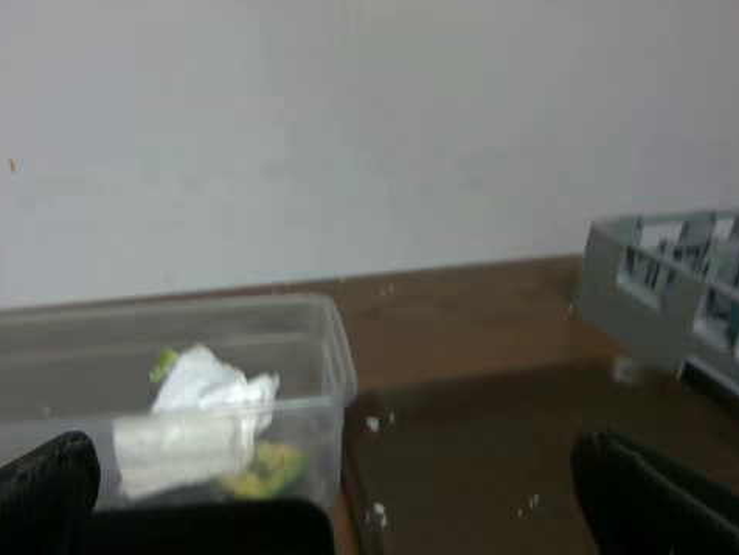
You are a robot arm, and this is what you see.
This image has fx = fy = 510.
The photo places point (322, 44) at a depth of 54.4 centimeters.
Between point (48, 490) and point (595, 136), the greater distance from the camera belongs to point (595, 136).
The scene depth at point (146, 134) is 53.2 centimeters.
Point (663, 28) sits 64.0 centimeters from the camera.
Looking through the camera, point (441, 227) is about 66.7 centimeters away.
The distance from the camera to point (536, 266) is 70.1 centimeters.
